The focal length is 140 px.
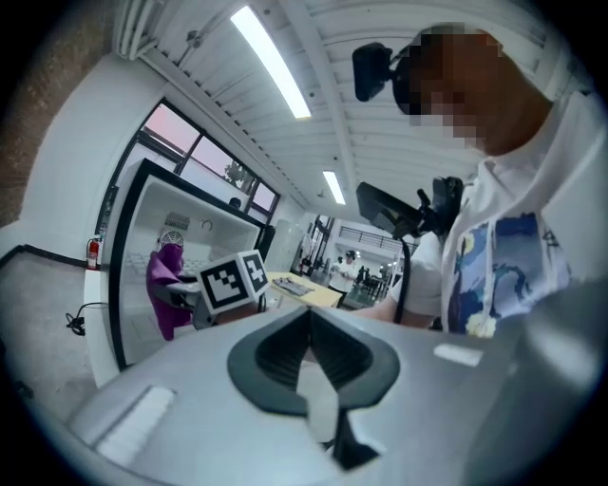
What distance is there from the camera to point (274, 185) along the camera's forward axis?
10.713 feet

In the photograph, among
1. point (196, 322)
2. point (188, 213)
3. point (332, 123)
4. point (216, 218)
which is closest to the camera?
point (196, 322)

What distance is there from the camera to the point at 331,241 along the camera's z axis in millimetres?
4026

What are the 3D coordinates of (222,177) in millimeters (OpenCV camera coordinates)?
(-1485, -1098, 2296)

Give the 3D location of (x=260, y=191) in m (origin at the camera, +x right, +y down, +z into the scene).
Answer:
(-1.013, -1.092, 3.166)

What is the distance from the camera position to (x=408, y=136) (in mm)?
1130

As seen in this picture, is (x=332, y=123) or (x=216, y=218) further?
(x=332, y=123)

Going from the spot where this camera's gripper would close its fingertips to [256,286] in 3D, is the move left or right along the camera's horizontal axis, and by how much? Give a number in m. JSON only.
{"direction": "left", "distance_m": 0.073}

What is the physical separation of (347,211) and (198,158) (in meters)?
3.45

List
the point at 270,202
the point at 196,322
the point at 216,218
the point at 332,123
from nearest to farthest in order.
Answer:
the point at 196,322
the point at 216,218
the point at 332,123
the point at 270,202

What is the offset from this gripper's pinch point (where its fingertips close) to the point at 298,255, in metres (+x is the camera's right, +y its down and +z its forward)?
(-0.176, 0.470, 4.100)

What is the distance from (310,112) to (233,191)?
6.967 feet

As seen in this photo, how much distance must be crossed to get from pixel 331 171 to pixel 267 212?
2.17 metres

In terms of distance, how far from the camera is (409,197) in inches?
85.18

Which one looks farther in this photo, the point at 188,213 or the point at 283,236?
the point at 283,236

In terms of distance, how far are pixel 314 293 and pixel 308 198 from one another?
3.07 meters

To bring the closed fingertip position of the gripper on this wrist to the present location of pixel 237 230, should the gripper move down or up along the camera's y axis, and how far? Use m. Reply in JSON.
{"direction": "up", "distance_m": 0.079}

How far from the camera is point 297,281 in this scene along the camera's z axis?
1666 mm

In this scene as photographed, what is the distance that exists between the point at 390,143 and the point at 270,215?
9.918 ft

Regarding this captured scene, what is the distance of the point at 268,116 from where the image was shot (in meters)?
1.51

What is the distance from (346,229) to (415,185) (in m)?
2.25

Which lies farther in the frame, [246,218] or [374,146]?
[374,146]

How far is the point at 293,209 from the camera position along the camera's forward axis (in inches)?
153.53

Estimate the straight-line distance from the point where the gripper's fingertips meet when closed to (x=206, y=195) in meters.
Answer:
0.28

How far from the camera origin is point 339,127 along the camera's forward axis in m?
1.23

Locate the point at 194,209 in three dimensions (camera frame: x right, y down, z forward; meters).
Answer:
(-0.343, -0.090, 0.378)

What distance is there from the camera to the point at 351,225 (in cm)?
388.4
